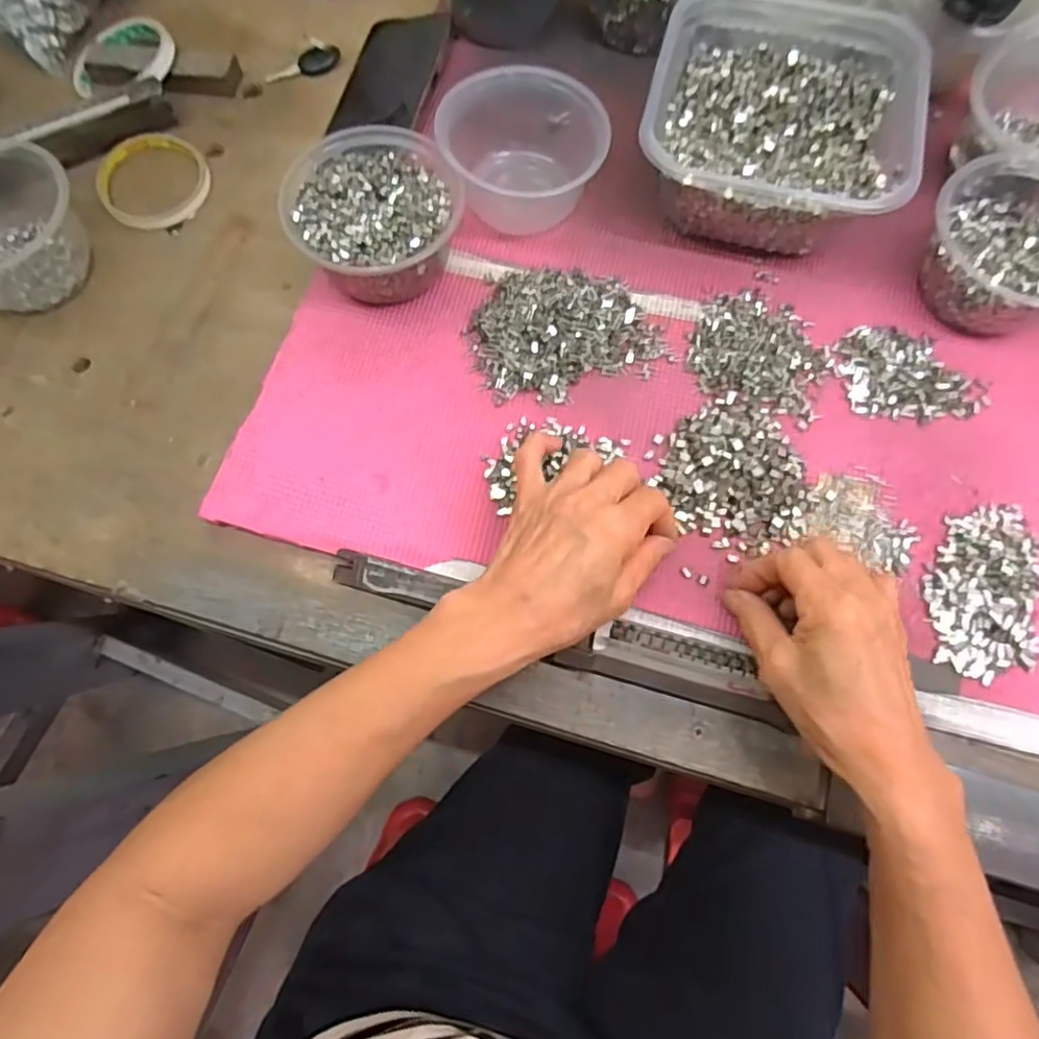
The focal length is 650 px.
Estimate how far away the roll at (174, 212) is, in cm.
50.6
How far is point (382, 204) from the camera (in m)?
0.416
